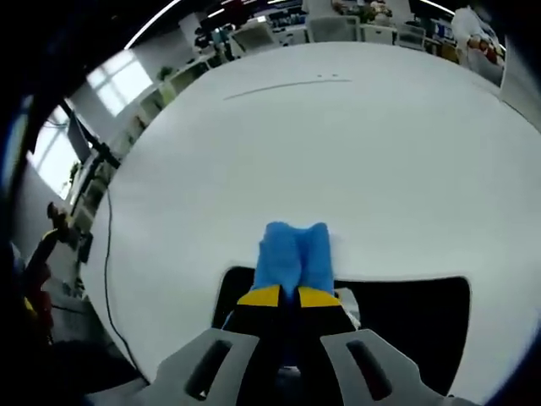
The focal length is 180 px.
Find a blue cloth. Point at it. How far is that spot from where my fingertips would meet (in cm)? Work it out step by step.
Where the fingertips would meet: at (295, 279), depth ≈ 12.8 cm
Blue cloth: at (293, 260), depth ≈ 11.2 cm
Forward = object depth - fingertip depth = 11.2 - 12.8 = -1.6 cm
Right of the fingertips ≈ -0.3 cm
Down from the fingertips ≈ -2.1 cm
Distance = √(forward² + right² + down²) = √((-1.6)² + (-0.3)² + (-2.1)²) = 2.7 cm
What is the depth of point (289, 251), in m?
0.115
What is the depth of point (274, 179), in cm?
19.5
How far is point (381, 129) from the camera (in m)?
0.194
